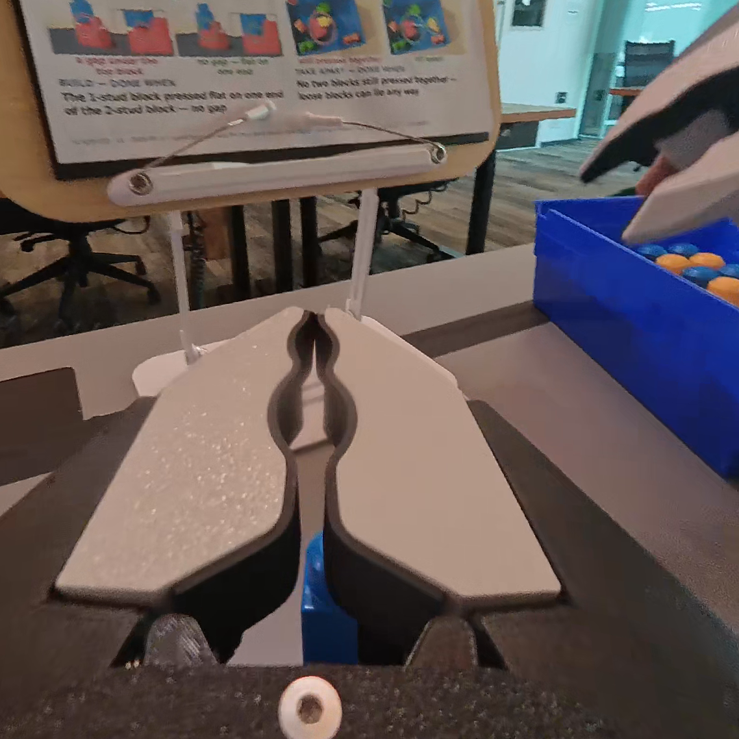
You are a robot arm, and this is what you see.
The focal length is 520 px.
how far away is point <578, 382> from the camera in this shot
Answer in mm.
429 mm

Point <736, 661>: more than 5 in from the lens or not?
yep

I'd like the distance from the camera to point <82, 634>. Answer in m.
0.057 m

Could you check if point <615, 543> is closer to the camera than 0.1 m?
yep

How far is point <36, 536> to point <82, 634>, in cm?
1.7 cm

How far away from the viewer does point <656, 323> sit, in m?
0.372 m

